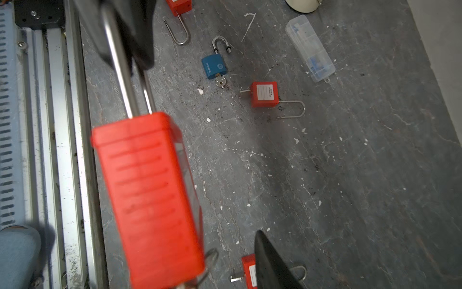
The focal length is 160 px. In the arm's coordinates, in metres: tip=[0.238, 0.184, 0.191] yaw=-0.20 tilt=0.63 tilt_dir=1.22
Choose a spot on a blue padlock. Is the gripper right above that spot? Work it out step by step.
Blue padlock: at (214, 65)
Going straight down, the gripper lands at: (206, 192)
Offset right in the image: about 0.011 m
Offset up in the image: about 0.209 m
Image right, in the arm's axes = (cos(yaw), sin(yaw)) = (cos(-0.20), sin(-0.20)) = (0.980, -0.199)
Image up, in the arm's axes = (-sin(yaw), cos(yaw)) = (0.199, 0.980)
Move = offset right * image right + offset up * image up = 0.011 * (0.980, -0.199) + 0.209 * (0.199, 0.980) = (0.052, 0.203) m
New position = tip + move = (0.238, 0.184) + (0.052, 0.203) = (0.290, 0.387) m
Length of the move = sqrt(0.052^2 + 0.203^2) = 0.210 m
Lined up (within 0.02 m)? 0.210 >= 0.02, so no
